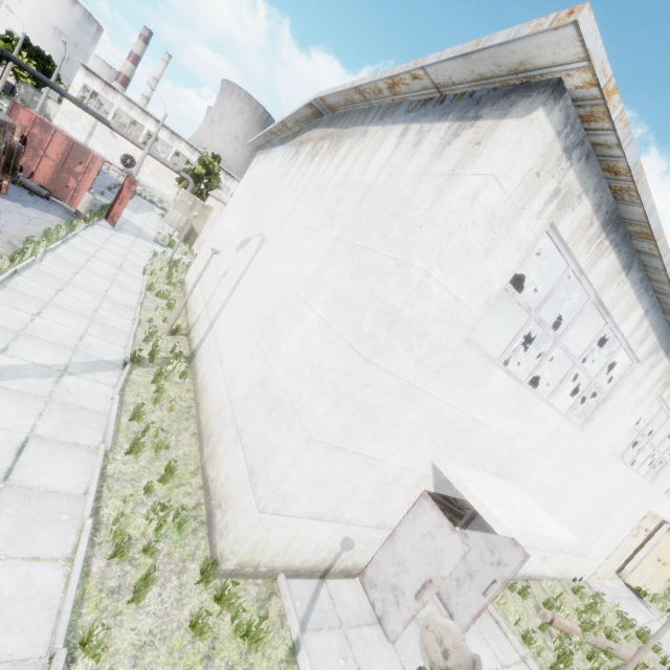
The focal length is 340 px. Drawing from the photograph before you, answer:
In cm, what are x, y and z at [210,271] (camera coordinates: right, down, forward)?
(-513, -262, 1384)

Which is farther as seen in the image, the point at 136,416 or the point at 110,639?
the point at 136,416

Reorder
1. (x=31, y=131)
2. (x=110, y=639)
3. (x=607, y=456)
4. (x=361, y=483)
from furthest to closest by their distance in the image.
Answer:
(x=31, y=131)
(x=607, y=456)
(x=361, y=483)
(x=110, y=639)

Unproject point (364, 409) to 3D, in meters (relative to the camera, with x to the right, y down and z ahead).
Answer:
(0.43, 1.07, 4.79)

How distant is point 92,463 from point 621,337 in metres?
10.4

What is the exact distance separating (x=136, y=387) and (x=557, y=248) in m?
8.84

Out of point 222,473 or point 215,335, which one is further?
point 215,335

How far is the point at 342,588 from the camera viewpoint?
6168 millimetres

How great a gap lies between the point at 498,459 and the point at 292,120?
1275 cm

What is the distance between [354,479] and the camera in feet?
17.5

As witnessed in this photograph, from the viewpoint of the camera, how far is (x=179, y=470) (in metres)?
6.34

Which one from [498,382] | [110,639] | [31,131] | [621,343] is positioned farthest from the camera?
[31,131]

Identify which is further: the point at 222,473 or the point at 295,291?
the point at 295,291

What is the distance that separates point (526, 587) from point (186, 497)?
10.2 metres

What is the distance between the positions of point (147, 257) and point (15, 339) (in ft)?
42.9

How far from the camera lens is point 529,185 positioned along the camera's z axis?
14.3 ft

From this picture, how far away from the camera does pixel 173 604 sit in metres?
4.30

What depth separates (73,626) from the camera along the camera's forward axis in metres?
3.57

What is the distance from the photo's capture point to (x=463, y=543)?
5418mm

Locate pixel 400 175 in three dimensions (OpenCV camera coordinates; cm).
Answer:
(111, -271, 569)

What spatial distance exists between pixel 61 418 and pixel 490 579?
879 cm

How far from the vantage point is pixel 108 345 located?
339 inches

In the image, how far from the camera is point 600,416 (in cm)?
817
